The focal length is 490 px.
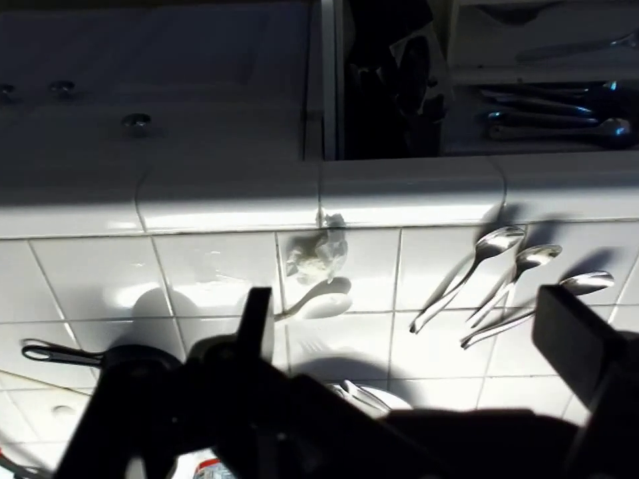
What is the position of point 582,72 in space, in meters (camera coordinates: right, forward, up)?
(0.265, 0.497, 0.169)

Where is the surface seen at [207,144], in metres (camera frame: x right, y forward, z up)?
(-0.116, 0.506, 0.099)

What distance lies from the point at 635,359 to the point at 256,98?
1.842ft

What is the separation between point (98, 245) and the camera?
0.444 metres

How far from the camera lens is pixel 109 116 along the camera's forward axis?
0.577m

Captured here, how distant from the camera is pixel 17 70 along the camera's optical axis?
0.739m

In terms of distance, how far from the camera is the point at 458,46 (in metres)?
0.489

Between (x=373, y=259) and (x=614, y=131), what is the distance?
312 mm

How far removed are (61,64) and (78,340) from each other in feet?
1.544

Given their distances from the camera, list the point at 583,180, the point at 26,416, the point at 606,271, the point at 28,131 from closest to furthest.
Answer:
the point at 583,180, the point at 606,271, the point at 28,131, the point at 26,416

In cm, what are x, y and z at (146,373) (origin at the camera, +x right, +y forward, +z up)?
(-3.7, 10.5, -2.9)

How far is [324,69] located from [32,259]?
32.6 cm

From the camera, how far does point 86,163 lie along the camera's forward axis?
0.479 meters

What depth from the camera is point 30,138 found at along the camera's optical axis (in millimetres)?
533

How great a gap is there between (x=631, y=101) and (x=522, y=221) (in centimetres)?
21.2

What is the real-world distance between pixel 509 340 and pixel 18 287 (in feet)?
1.652

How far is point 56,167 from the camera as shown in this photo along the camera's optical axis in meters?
0.470

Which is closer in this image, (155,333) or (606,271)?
(606,271)

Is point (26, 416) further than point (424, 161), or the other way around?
point (26, 416)

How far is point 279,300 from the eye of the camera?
1.592 ft

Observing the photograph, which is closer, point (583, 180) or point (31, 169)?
point (583, 180)

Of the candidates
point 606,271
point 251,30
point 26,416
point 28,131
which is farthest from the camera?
point 251,30

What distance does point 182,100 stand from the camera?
616 millimetres
